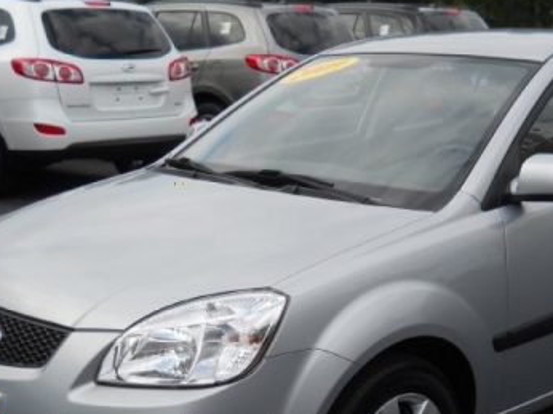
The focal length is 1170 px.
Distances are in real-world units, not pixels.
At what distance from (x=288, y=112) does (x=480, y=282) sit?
1357 mm

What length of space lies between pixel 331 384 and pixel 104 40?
7.48m

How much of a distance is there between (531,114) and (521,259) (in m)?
0.58

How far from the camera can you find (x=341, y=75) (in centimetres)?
489

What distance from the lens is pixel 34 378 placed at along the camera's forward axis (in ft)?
10.9

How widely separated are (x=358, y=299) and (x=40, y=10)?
7402mm

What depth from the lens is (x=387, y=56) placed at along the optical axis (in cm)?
484

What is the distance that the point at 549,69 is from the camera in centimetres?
436

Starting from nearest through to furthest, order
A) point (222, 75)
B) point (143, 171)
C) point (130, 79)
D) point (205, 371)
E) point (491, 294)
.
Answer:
point (205, 371), point (491, 294), point (143, 171), point (130, 79), point (222, 75)

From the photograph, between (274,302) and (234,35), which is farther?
(234,35)

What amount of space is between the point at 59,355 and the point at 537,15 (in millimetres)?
50196

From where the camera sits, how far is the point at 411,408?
363 centimetres

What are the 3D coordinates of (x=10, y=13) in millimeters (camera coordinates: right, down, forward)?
(-2269, -1652, 10310)

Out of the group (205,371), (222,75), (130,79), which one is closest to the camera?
(205,371)

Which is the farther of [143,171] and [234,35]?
[234,35]

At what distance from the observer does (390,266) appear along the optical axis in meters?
3.55

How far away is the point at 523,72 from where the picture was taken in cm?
436

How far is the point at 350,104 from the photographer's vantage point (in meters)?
4.64

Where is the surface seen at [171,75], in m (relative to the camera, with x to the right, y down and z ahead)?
(-0.93, -1.17, 10.61)

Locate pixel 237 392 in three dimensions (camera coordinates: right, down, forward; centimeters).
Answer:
(-11, 50, 318)

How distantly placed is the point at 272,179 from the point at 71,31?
6318 millimetres

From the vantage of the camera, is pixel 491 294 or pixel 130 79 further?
pixel 130 79

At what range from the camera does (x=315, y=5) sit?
1332 centimetres
